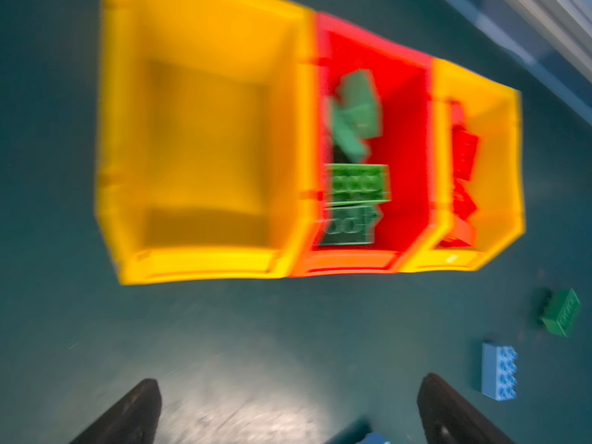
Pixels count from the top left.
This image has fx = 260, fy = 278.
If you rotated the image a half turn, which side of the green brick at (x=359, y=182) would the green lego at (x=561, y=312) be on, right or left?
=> Left
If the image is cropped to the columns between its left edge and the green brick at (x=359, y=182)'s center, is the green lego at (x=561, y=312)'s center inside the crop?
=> No
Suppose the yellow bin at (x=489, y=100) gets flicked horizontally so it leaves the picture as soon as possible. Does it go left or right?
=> Right
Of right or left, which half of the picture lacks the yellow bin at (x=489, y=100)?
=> Left
